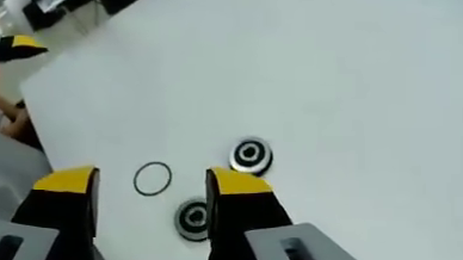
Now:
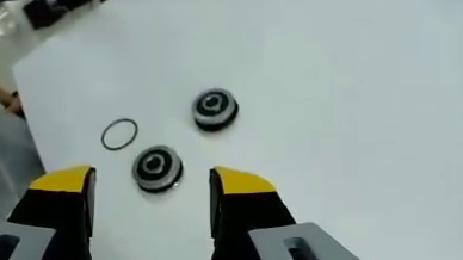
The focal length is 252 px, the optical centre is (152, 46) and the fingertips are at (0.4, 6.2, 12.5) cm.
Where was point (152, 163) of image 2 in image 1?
[194, 216]
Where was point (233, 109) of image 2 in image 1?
[269, 157]
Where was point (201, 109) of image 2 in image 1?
[238, 159]
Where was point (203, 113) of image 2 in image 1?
[241, 164]
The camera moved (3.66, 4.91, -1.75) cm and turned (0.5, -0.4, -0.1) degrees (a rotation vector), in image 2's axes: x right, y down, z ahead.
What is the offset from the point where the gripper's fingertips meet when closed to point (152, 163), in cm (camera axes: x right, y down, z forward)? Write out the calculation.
Match in image 1: (194, 216)
Lens distortion: too large to triangulate
Estimated depth ~ 19.3 cm
Right of the camera ~ 0.0 cm
Down from the camera ~ 9.7 cm
Offset = (right, down, depth) - fingertips = (0.0, 9.7, 19.3) - (0.4, 6.2, 12.5) = (-0.4, 3.5, 6.8) cm
Between the fingers? no
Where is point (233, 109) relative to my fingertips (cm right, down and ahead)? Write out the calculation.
Match in image 1: (269, 157)
Lens distortion: too large to triangulate
Estimated depth ~ 21.5 cm
Right of the camera ~ 7.3 cm
Down from the camera ~ 5.6 cm
Offset = (right, down, depth) - fingertips = (7.3, 5.6, 21.5) - (0.4, 6.2, 12.5) = (6.9, -0.6, 9.0) cm
Between the fingers? no
